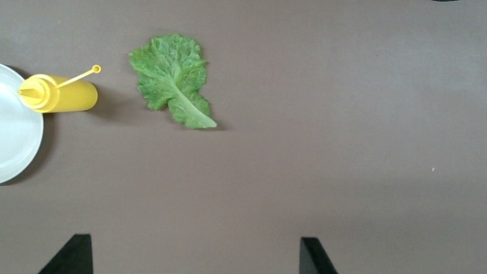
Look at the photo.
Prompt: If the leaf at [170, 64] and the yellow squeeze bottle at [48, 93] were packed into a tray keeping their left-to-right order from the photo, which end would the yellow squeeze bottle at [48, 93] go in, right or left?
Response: Left

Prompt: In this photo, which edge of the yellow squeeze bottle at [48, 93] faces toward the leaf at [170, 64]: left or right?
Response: Right

